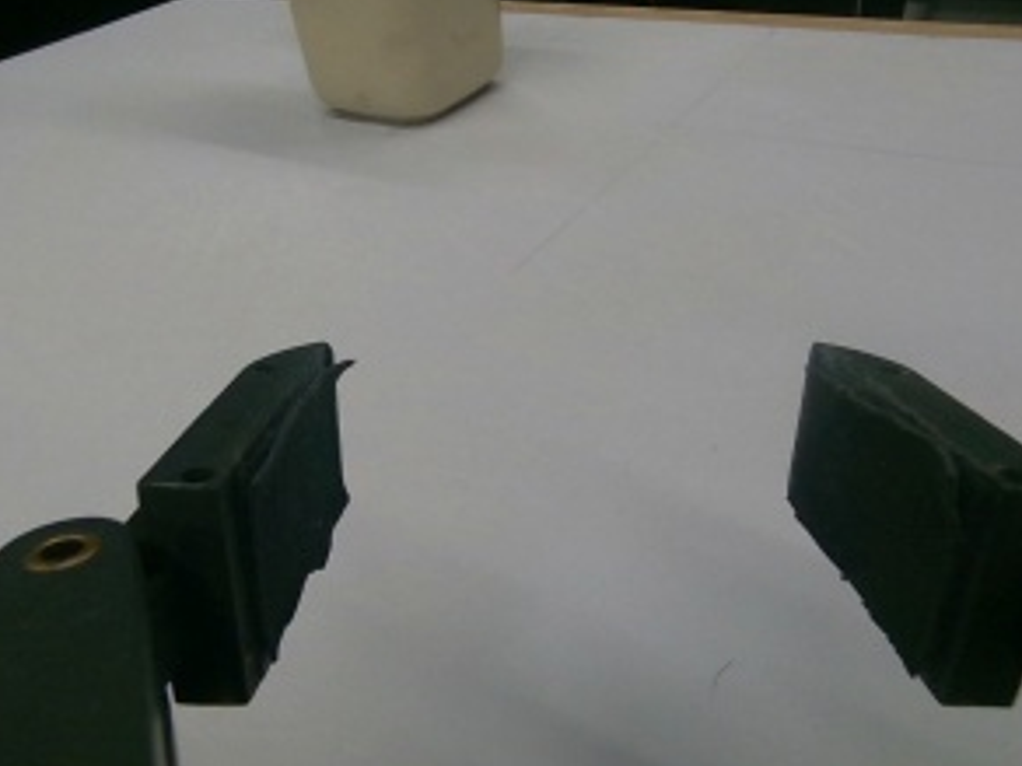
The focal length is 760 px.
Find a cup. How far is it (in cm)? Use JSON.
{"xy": [393, 26], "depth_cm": 32.4}
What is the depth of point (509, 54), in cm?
43.3
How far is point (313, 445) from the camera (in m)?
0.09
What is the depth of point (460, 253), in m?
0.26
